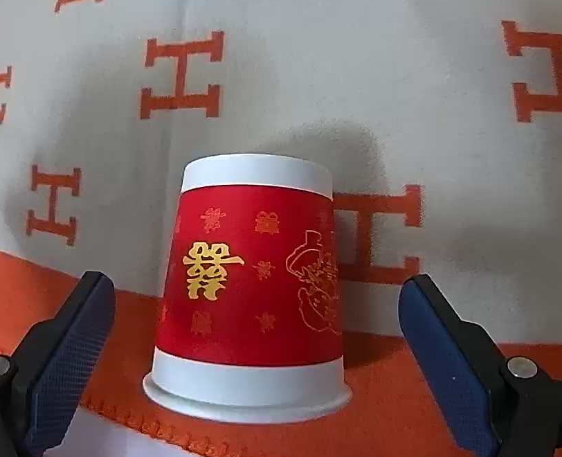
Q1. Of the point at column 152, row 46 and the small red paper cup at pixel column 247, row 292, which one is farther from the camera?
A1. The point at column 152, row 46.

Q2. does the point at column 414, row 21 exceed 0.4m in distance from the camera
Reply YES or NO.
A2. NO.

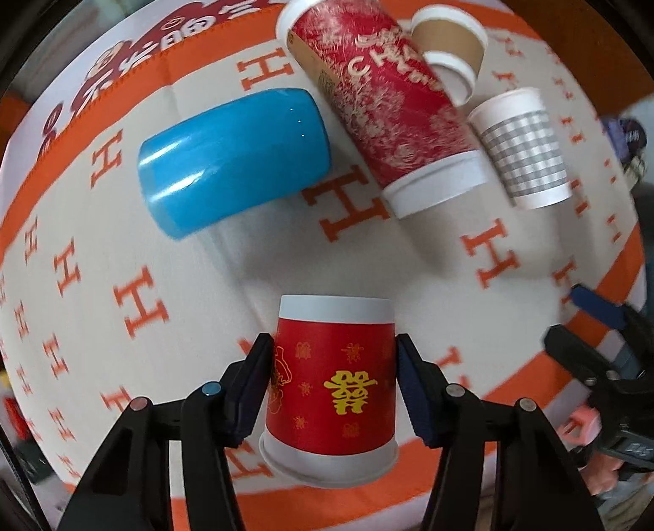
Q3. Of the point at column 367, row 80 and the small red paper cup at pixel column 331, row 388, which one is farther from the camera?
A3. The point at column 367, row 80.

Q4. does the point at column 199, row 189 exceed 0.2m in distance from the camera
Reply YES or NO.
A4. NO.

